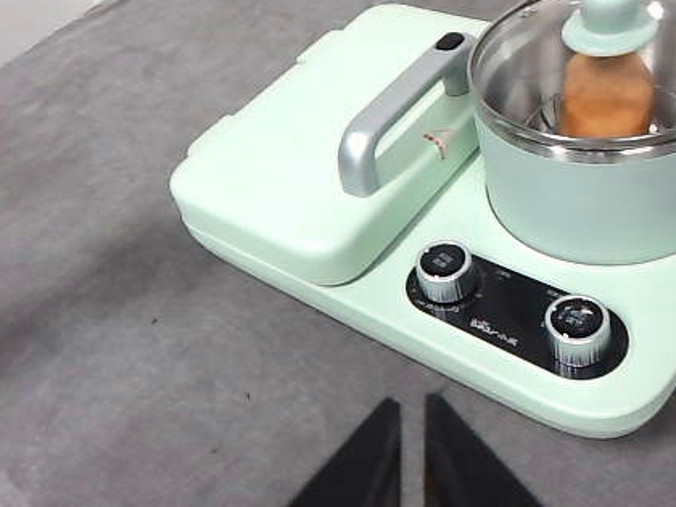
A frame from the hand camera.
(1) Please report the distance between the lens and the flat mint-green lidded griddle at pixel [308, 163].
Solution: 0.482 m
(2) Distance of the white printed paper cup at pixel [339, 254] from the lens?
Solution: not in frame
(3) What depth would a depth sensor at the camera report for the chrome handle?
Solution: 0.437 m
